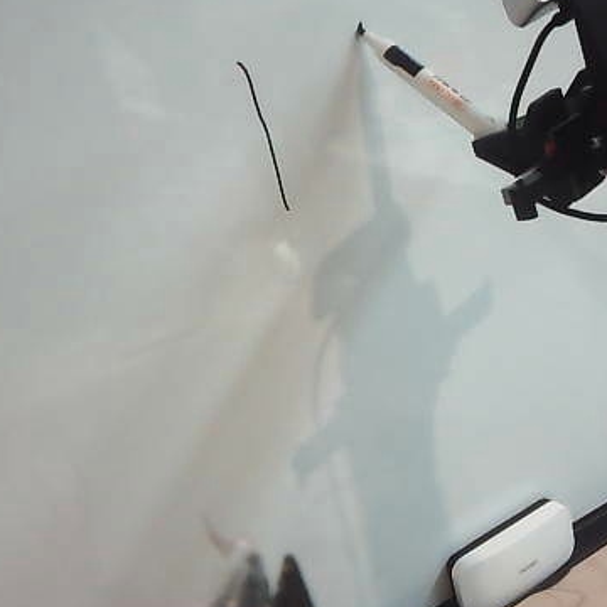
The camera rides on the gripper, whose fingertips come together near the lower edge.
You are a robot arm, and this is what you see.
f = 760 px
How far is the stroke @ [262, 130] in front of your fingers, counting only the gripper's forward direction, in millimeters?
427
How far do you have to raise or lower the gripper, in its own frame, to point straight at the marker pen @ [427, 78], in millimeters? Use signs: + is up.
-47
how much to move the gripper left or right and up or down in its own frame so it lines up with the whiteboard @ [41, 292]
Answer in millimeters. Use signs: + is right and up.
(-176, -155)
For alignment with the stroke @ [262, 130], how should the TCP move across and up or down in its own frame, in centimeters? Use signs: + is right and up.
(-4.8, -8.2)
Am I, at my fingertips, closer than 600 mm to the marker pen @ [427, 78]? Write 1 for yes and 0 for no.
1
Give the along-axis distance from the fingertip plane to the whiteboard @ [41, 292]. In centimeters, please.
33.6
